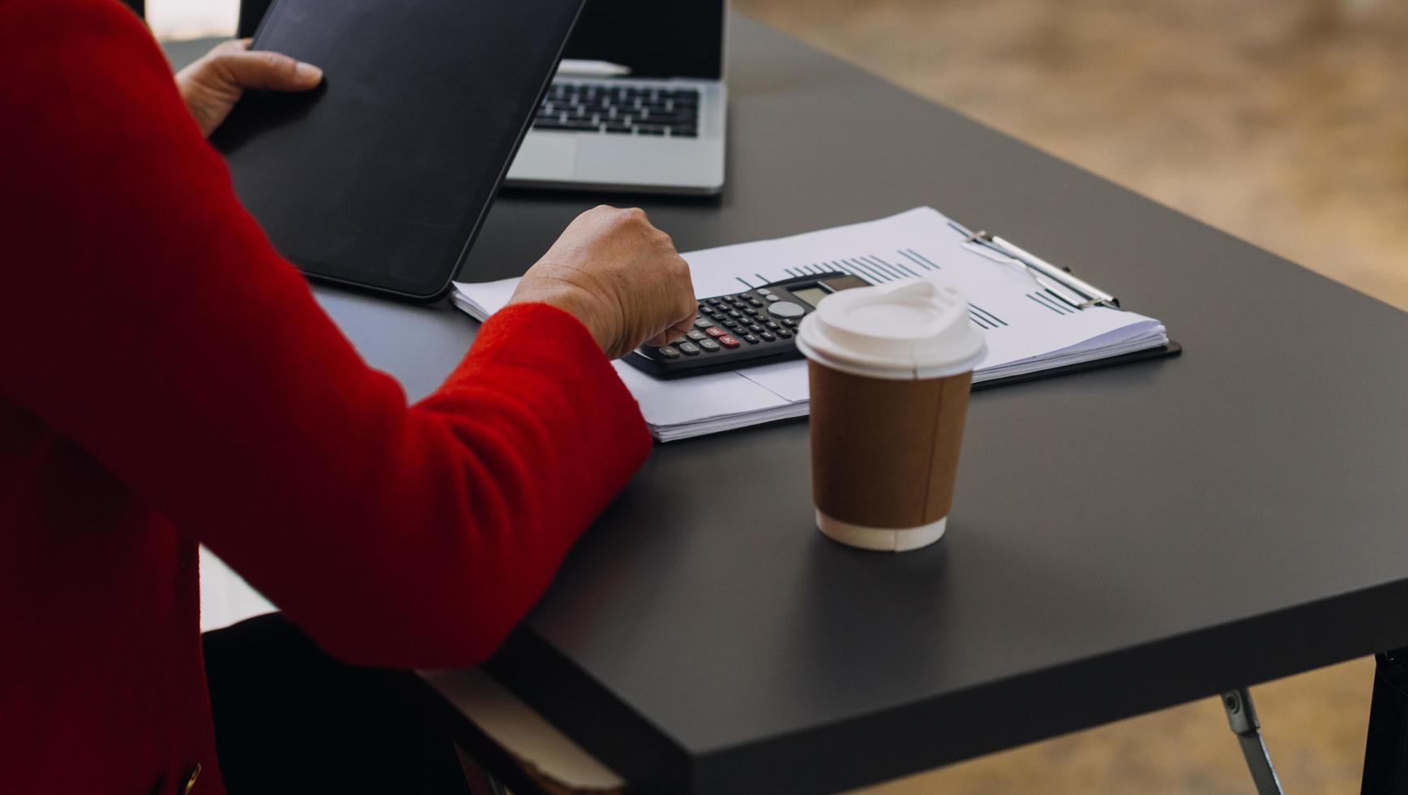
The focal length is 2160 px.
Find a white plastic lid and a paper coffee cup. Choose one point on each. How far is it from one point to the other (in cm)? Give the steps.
White plastic lid: pixel (894, 332), depth: about 90.5 cm
Paper coffee cup: pixel (888, 409), depth: about 90.9 cm
Difference across the image: about 3.3 cm
Depth difference = 90.9 - 90.5 = 0.4 cm
Straight-line distance = sqrt(difference across the image^2 + depth difference^2) = sqrt(3.3^2 + 0.4^2) = 3.3 cm
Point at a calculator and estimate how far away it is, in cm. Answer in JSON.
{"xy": [744, 327], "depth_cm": 109.5}
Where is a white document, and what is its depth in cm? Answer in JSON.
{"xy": [870, 258], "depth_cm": 121.6}
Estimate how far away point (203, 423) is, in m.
0.821
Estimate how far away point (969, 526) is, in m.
0.962
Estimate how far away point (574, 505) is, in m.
0.923
